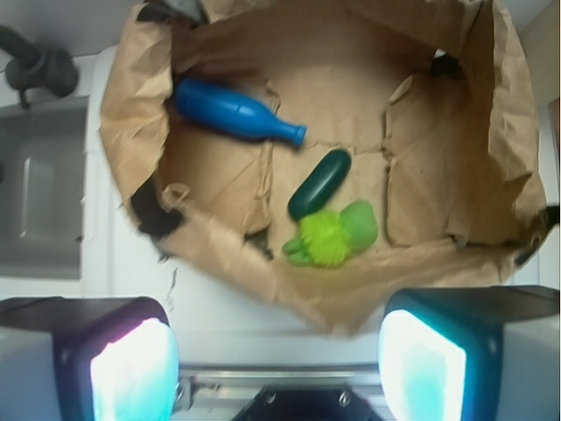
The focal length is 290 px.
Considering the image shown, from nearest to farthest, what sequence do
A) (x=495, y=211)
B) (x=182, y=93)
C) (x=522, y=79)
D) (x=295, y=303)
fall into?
1. (x=295, y=303)
2. (x=522, y=79)
3. (x=495, y=211)
4. (x=182, y=93)

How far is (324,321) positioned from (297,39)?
9.03 inches

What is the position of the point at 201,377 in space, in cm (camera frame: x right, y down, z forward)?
(-5.6, 13.9, 24.1)

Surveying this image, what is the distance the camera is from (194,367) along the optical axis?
0.243 m

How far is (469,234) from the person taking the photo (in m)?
0.211

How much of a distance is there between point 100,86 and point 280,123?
0.182 meters

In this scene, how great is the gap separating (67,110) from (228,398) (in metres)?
0.320

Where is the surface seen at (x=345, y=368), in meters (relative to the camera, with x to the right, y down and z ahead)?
(0.067, 0.130, 0.238)

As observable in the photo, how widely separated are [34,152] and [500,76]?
41.5 centimetres

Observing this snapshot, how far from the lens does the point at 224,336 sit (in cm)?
24.4

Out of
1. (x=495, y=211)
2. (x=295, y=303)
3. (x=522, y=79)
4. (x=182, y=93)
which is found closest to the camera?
(x=295, y=303)

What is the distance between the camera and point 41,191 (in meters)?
0.304

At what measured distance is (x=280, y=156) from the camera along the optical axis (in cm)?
25.5

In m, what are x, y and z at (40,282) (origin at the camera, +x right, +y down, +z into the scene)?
(-0.216, 0.065, 0.261)

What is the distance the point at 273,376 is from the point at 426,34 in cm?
28.8

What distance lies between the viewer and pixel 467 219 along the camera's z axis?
0.219m

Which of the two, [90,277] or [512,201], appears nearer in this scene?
[512,201]

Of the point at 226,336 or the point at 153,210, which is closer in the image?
the point at 153,210

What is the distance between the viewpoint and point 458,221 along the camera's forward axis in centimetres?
22.5

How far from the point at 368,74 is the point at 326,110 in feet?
0.167

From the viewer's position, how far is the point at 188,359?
244 mm

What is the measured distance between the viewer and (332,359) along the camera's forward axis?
239 millimetres

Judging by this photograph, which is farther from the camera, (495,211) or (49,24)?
(49,24)
